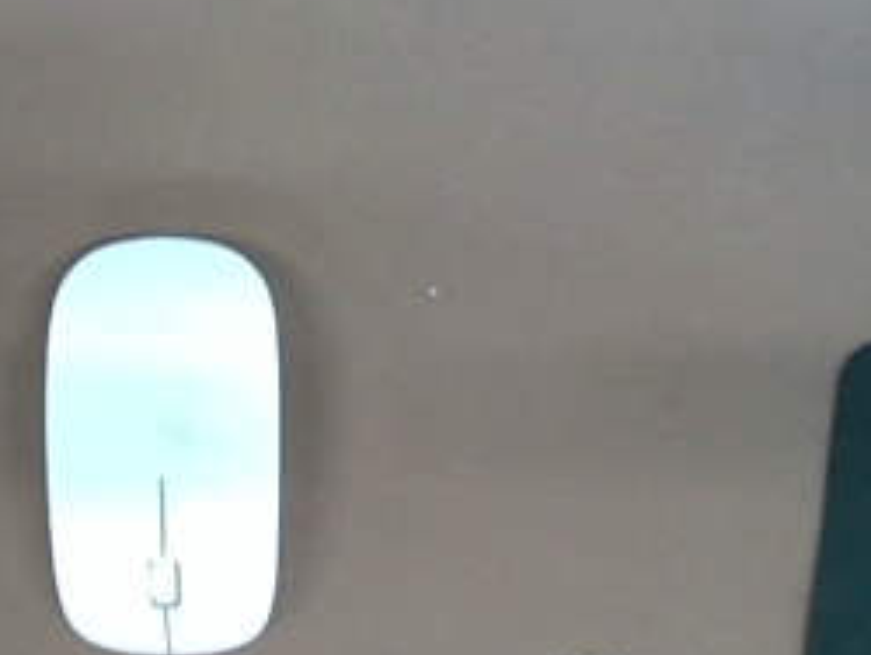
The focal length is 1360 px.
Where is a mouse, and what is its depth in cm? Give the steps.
Pixel: (162, 447)
Edges: (43, 447), (283, 447)
Size in pixels = 283 - 43 = 240 px
Real size ~ 6.0 cm
Depth = focal length * real size / size in pixels = 1360 * 6.0 / 240 = 34.0 cm
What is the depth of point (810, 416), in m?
0.35
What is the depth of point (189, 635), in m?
0.35
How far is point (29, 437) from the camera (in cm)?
35.4
